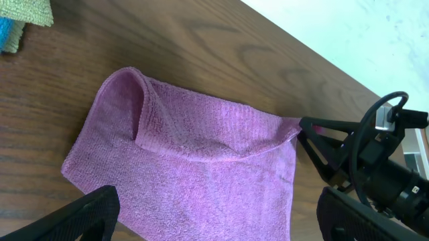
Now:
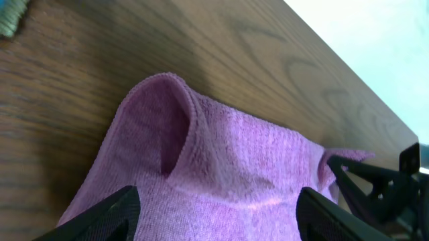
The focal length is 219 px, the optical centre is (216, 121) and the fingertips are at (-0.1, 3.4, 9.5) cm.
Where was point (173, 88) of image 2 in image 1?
[134, 77]
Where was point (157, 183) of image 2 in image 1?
[129, 145]
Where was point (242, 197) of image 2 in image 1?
[194, 152]
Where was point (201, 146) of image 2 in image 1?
[153, 114]
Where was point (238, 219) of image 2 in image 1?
[198, 172]
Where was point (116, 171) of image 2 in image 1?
[97, 136]
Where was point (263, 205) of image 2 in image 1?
[219, 162]
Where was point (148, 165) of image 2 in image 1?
[122, 134]
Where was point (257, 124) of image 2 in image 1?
[209, 101]
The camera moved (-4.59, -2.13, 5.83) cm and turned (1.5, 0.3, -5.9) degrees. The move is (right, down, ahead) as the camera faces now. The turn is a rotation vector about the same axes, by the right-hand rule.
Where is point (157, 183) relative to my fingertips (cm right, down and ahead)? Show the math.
In image 1: (129, 145)
Lens distortion: small
Corrected for the turn = (129, 145) rotated by (-1.5, -0.3, 5.9) degrees = (125, 142)
Parallax in y = 142 - 183 = -41 px
Pixels from centre = 142 - 121 = 21 px
Depth = (focal length * move down - pixels from centre * move ahead) / parallax = (219 * (-2.13) - 21 * 5.83) / (-41) = (-466.47 - 122.43) / (-41) = -588.9 / (-41) = 14.4 cm
Right of the camera = (x - centre x) * depth / focal length = (157 - 216) * 14.4 / 219 = -3.9 cm
Down from the camera = (y - centre y) * depth / focal length = (183 - 121) * 14.4 / 219 = 4.1 cm
From the fingertips = (right, down, depth) - fingertips = (-3.9, 4.1, 14.4) - (-0.1, 3.4, 9.5) = (-3.8, 0.7, 4.9) cm
Between the fingers? no
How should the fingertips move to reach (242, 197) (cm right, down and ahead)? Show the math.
In image 1: (194, 152)
Lens distortion: small
Corrected for the turn = (194, 152) rotated by (-1.5, -0.3, 5.9) degrees = (189, 155)
Parallax in x = 189 - 242 = -53 px
Pixels from centre = 189 - 216 = -27 px
Depth = (focal length * move right - pixels from centre * move ahead) / parallax = (219 * (-4.59) - (-27) * 5.83) / (-53) = (-1005.21 - (-157.41)) / (-53) = -847.8 / (-53) = 16.0 cm
Right of the camera = (x - centre x) * depth / focal length = (242 - 216) * 16.0 / 219 = 1.9 cm
Down from the camera = (y - centre y) * depth / focal length = (197 - 121) * 16.0 / 219 = 5.6 cm
From the fingertips = (right, down, depth) - fingertips = (1.9, 5.6, 16.0) - (-0.1, 3.4, 9.5) = (2.0, 2.2, 6.5) cm
Between the fingers? no
